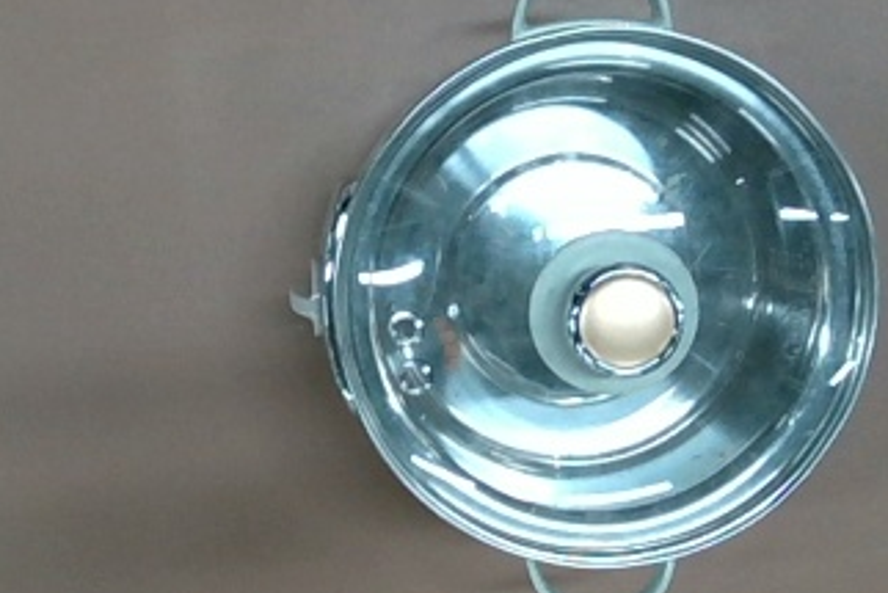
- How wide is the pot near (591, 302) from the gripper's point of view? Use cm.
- Around 24.5 centimeters
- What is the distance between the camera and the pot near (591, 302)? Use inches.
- Around 17.1 inches
